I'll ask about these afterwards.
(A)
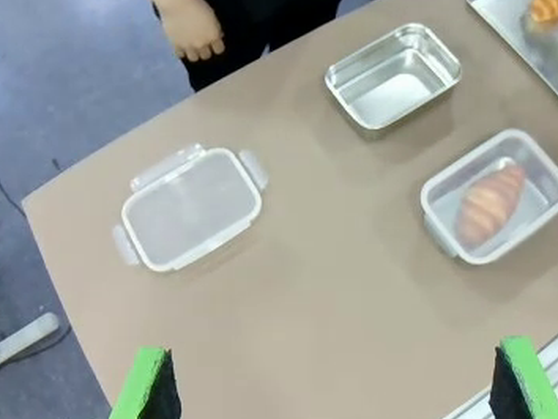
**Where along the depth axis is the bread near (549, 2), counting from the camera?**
841 mm.

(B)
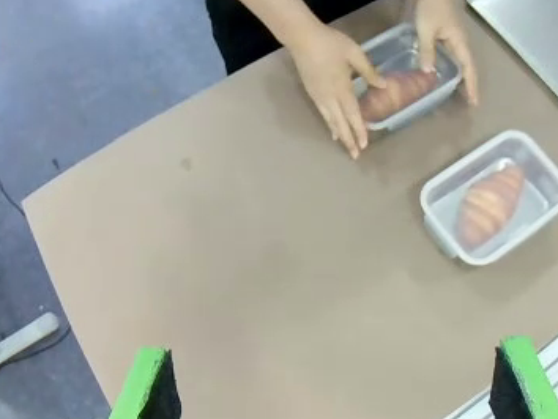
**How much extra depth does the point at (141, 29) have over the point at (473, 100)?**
1286 mm.

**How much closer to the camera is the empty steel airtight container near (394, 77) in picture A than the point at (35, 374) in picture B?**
760 mm.

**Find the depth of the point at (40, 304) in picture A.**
1707 mm.

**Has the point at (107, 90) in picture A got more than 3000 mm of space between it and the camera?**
No.

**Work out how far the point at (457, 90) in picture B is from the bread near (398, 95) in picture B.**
115 mm.

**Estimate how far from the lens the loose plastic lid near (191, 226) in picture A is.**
796 mm.

